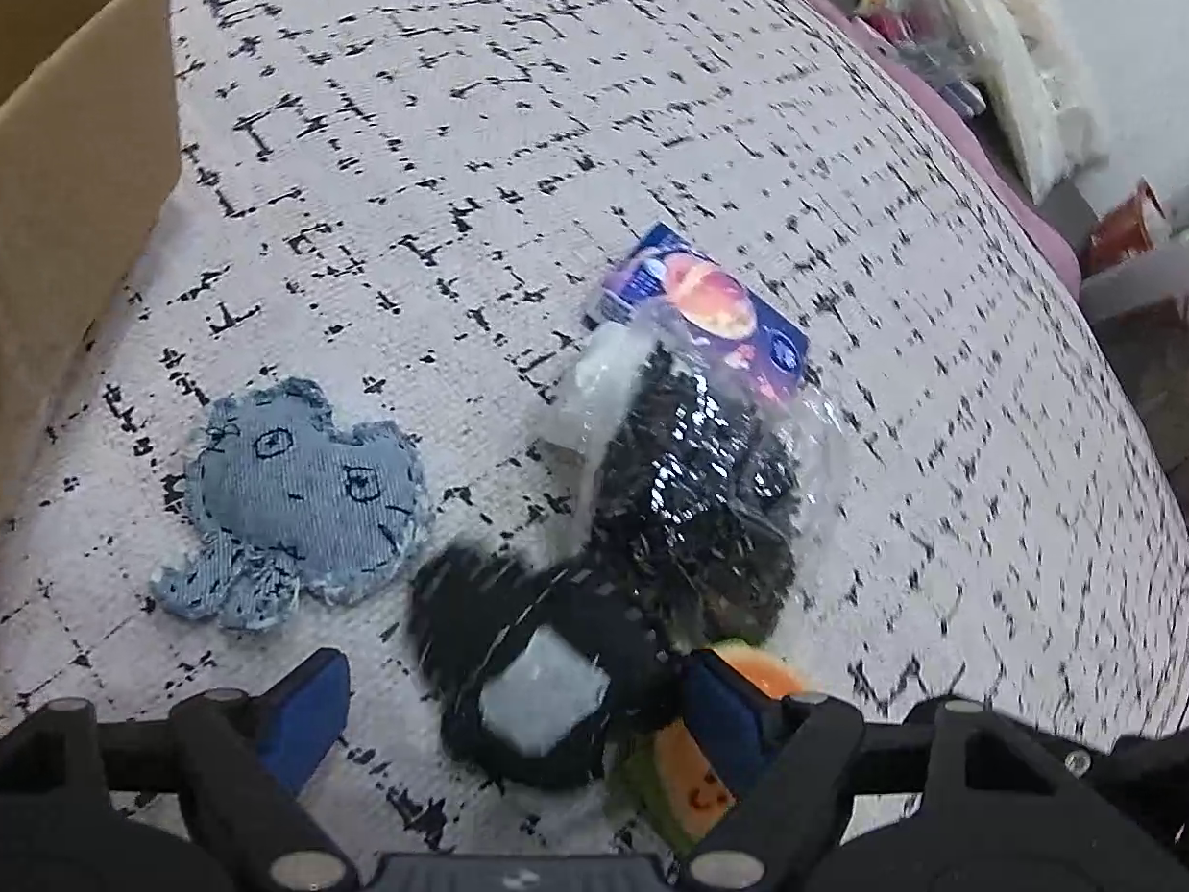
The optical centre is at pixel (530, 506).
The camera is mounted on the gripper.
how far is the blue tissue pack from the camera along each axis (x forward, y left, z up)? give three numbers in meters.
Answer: 0.220, -0.062, 0.057
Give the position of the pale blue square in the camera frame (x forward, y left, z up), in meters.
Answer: 0.141, -0.002, -0.040
